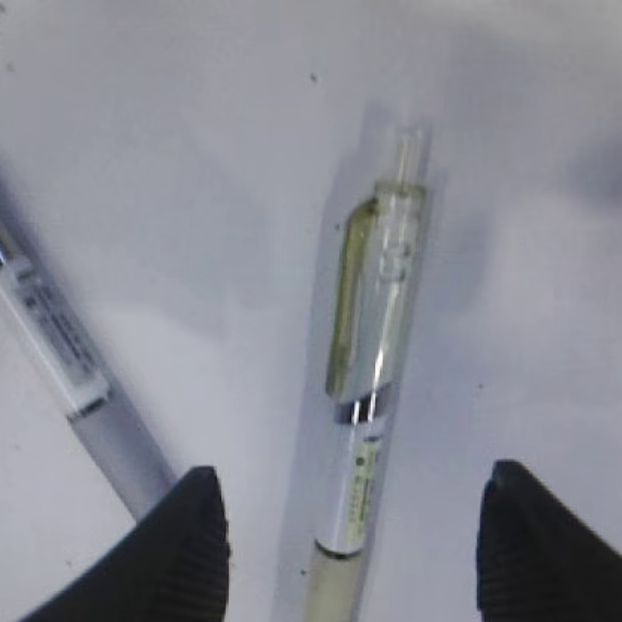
Q1. Does aligning the hand with the grey pen near (39, 331) involve moving right?
A1. no

Q2. wrist camera vertical offset from the gripper axis to the grey pen near (39, 331)
[cm] Leave out the unit. Use signs: + is up.
A2. +0.6

Q3. The grey pen near (39, 331) — depth in cm? Leave out the unit.
A3. 16.2

